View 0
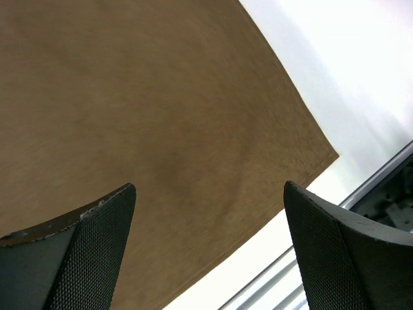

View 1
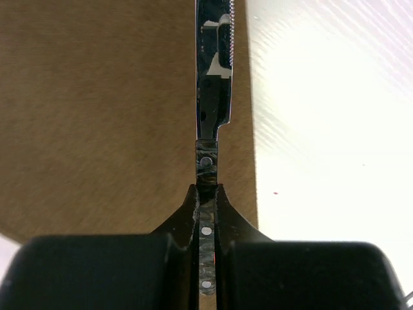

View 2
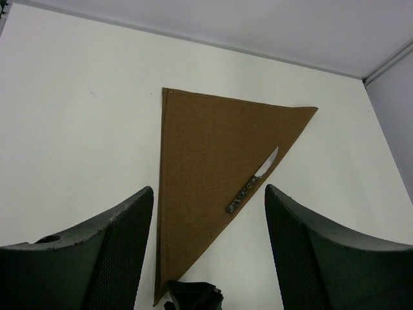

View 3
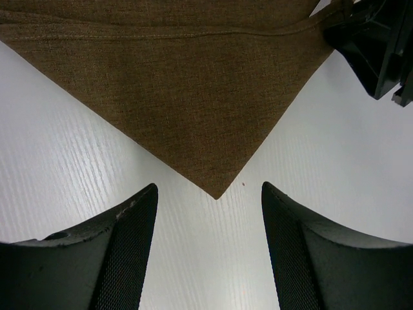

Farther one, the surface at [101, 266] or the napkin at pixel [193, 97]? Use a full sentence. Measured from the camera, the farther of the surface at [101, 266] and the napkin at pixel [193, 97] is the napkin at pixel [193, 97].
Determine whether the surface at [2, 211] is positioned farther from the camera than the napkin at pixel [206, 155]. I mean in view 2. no
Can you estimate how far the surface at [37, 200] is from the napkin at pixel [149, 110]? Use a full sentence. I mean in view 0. The Euclidean distance from the napkin at pixel [149, 110] to the surface at [37, 200] measures 15.9 cm.
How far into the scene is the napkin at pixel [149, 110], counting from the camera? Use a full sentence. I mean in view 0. The depth of the napkin at pixel [149, 110] is 29.8 cm.
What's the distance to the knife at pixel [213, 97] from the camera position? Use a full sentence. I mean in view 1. From the lens, the knife at pixel [213, 97] is about 12.3 cm away.
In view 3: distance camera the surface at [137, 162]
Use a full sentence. The photo places the surface at [137, 162] at a depth of 22.5 cm.
